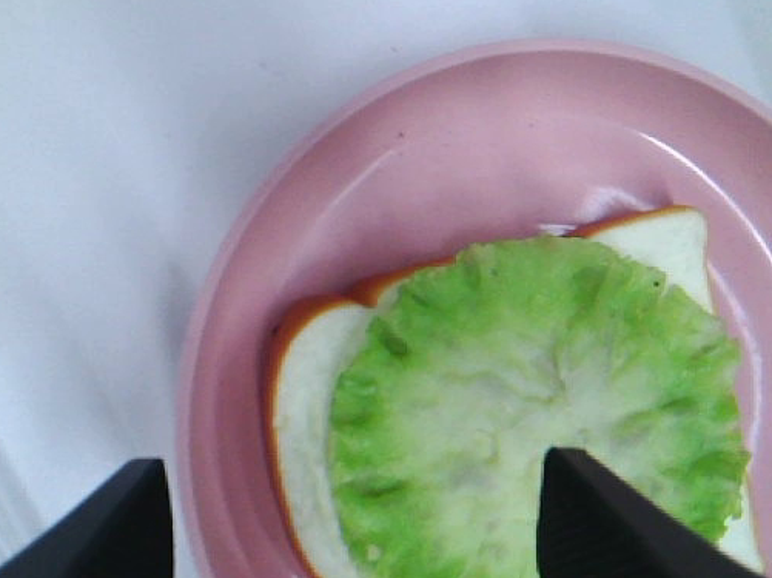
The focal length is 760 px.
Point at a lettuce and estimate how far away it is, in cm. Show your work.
Position in the image: (538, 389)
Endpoints: (358, 568), (696, 304)
Size in pixels = sqrt((696 - 358)**2 + (568 - 304)**2) = 429 px
Actual size ~ 11.3 cm
Depth = focal length * actual size / size in pixels = 760 * 11.3 / 429 = 20.0 cm
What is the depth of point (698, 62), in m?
0.24
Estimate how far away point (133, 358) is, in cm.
21.5
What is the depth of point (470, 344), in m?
0.20
